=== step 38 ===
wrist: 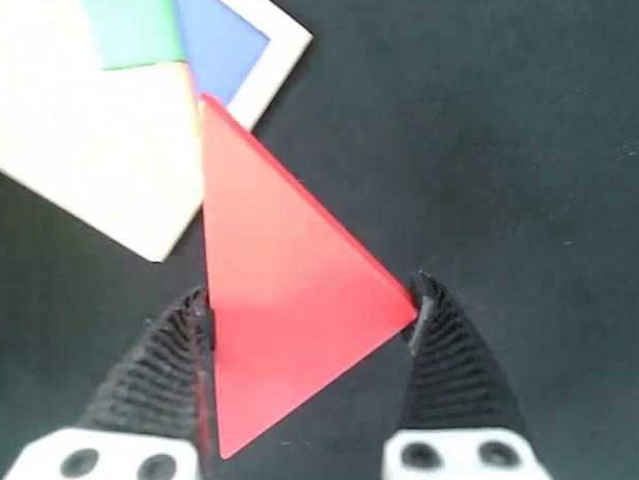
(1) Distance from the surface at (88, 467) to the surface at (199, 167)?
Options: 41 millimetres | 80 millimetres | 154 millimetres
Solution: 154 millimetres
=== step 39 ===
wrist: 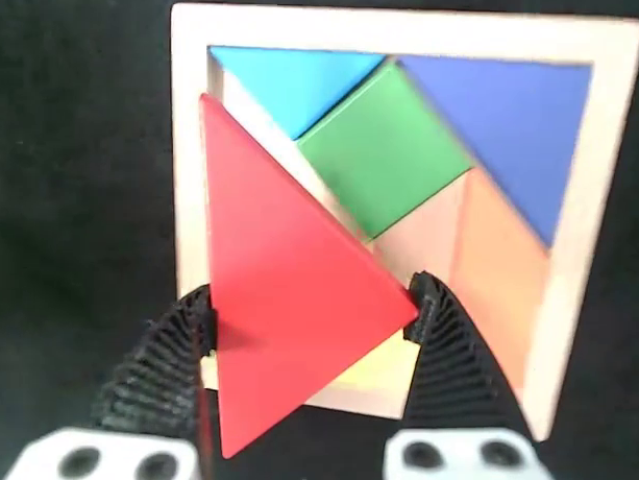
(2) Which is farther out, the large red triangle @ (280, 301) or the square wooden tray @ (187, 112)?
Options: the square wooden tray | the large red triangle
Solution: the square wooden tray
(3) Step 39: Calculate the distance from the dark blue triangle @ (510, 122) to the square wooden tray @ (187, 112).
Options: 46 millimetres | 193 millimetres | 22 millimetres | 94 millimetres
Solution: 94 millimetres
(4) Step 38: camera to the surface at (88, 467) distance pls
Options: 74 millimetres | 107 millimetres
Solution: 74 millimetres
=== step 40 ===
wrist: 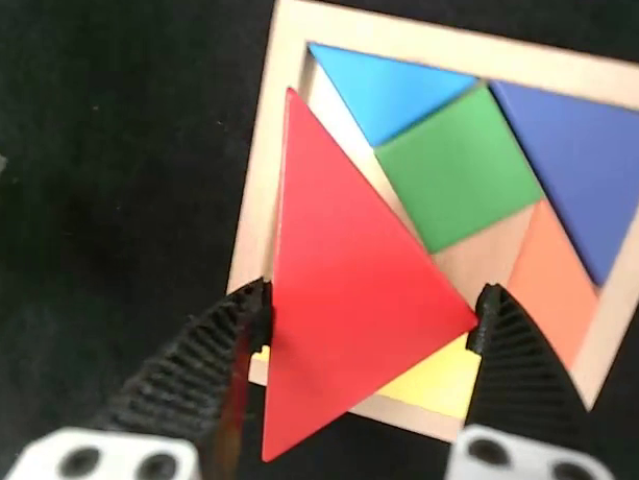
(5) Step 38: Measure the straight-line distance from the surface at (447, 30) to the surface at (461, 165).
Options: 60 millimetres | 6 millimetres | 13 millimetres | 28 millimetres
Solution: 60 millimetres
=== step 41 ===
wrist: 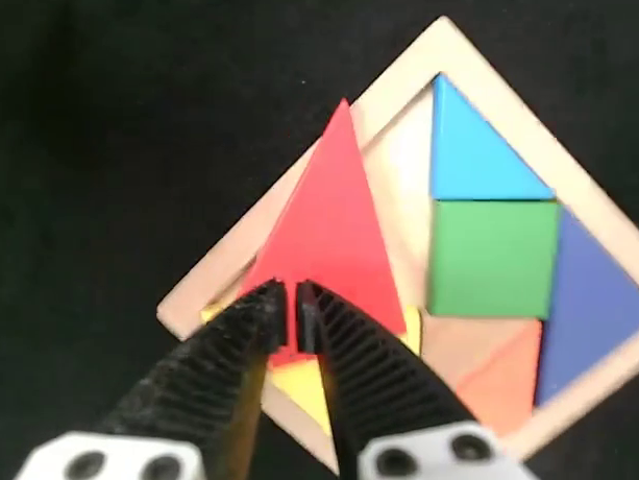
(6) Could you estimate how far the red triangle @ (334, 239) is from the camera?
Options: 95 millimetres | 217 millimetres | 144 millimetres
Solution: 144 millimetres
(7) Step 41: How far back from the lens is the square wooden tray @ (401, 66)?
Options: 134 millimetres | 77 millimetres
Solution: 134 millimetres
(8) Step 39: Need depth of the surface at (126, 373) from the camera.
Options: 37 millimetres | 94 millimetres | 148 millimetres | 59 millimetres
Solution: 94 millimetres
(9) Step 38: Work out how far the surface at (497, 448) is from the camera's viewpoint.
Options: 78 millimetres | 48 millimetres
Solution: 78 millimetres
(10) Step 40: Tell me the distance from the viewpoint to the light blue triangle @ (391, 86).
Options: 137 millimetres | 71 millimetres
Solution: 137 millimetres
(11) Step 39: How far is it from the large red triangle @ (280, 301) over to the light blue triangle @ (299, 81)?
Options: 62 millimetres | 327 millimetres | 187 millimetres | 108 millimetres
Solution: 62 millimetres
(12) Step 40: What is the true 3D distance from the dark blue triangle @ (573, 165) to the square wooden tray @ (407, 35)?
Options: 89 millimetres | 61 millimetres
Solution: 61 millimetres
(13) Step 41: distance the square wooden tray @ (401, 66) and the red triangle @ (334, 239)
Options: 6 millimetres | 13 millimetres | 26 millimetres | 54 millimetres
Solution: 54 millimetres
